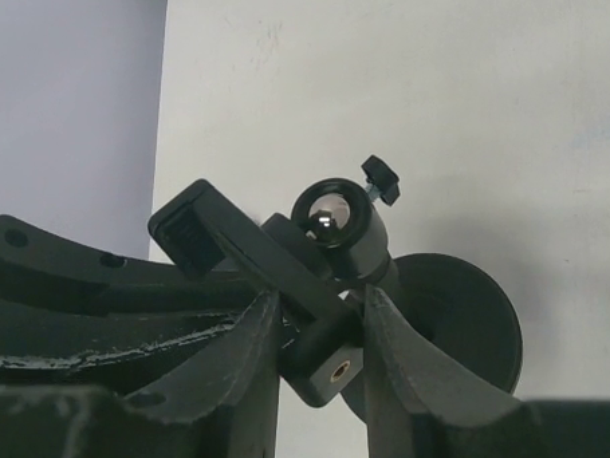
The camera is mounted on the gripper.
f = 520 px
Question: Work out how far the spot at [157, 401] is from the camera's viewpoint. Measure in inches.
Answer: About 2.9in.

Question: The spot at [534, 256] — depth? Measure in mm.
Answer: About 330mm.

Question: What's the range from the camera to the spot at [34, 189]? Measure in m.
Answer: About 0.732m.

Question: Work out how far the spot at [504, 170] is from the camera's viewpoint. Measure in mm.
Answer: About 351mm.

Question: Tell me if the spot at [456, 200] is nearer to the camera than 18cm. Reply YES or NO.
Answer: NO.

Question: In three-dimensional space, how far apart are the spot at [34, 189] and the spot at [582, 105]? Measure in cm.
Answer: About 68.4cm.

